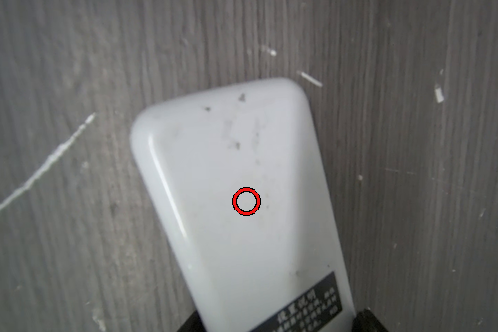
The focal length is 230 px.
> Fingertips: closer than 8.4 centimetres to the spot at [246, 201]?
yes
